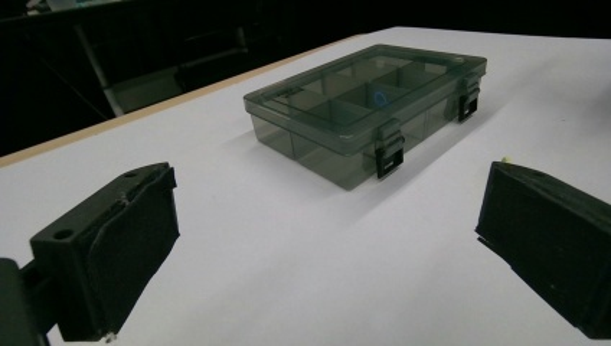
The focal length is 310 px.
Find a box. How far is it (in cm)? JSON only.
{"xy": [386, 105], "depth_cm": 23.9}
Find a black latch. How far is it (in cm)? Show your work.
Location: (391, 140)
Opposite edges: (387, 175), (391, 119)
Span in pixels = sqrt((391 - 387)^2 + (175 - 119)^2) = 56 px
Real span: about 4.3 cm
Distance from the camera = focal length * real span / span in pixels = 310 * 4.3 / 56 = 23.8 cm
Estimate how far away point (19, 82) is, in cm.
142.9
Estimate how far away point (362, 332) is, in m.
0.147
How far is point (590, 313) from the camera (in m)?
0.060
